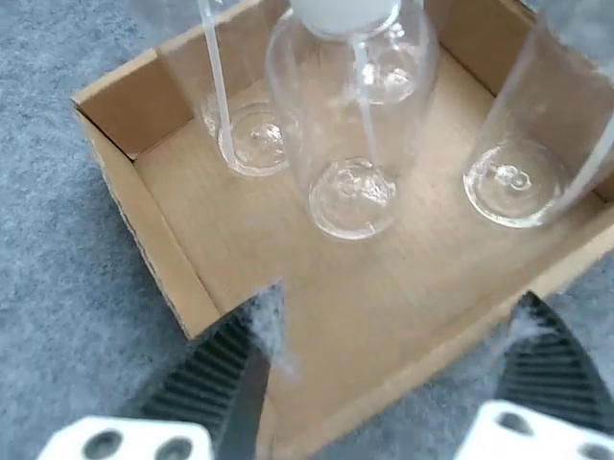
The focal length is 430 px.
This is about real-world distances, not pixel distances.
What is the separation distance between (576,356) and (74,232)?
0.19 metres

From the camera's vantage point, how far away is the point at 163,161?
0.635ft

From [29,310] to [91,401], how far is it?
0.05m

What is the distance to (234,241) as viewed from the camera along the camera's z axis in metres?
0.18

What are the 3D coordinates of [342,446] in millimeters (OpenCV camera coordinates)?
(13, 75, 150)

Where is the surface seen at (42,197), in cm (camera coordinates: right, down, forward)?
(-12.1, -1.4, 20.0)

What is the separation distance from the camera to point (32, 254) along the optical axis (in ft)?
0.63

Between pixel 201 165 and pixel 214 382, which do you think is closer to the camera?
pixel 214 382

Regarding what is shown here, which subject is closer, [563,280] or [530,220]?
[563,280]

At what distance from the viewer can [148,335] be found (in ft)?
0.56

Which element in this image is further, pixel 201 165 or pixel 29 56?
pixel 29 56

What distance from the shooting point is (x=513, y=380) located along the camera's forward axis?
0.08 meters

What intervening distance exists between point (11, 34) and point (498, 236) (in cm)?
27.0

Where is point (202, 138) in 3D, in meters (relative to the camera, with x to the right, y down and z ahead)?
(-0.046, -0.041, 0.194)

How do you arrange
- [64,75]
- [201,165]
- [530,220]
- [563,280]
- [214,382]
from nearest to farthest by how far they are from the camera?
[214,382] < [563,280] < [530,220] < [201,165] < [64,75]

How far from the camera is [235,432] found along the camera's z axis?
0.09 m

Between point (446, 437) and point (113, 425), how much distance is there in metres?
0.11

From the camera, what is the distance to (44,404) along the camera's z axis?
16.9cm

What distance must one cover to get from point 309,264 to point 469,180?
2.79 inches

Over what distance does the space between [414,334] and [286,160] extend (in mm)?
87

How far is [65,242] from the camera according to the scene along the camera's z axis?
190mm

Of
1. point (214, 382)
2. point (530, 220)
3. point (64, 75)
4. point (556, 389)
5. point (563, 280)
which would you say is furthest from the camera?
point (64, 75)

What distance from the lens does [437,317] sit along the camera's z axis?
0.514 feet
